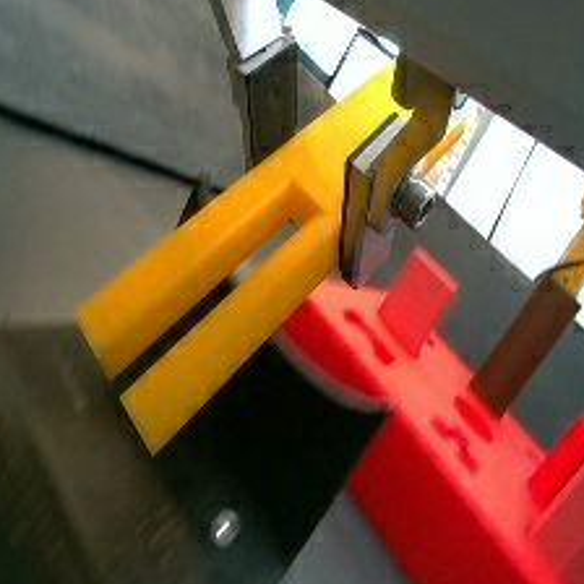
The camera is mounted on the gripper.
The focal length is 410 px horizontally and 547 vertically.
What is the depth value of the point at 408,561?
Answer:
around 0.22 m
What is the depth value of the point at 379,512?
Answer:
around 0.23 m
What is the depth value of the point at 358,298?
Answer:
around 0.33 m
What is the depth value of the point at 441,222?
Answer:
around 0.56 m
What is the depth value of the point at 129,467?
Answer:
around 0.15 m
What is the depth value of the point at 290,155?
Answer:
around 0.14 m
